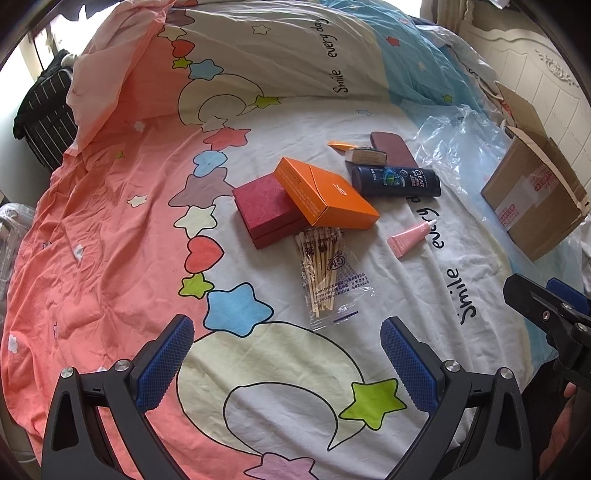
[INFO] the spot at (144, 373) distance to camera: 2.4in
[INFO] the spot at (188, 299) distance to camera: 8.6in
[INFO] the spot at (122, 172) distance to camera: 12.2in
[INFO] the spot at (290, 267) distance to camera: 9.1in
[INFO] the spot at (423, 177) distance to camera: 10.1in
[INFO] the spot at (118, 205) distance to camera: 10.6in
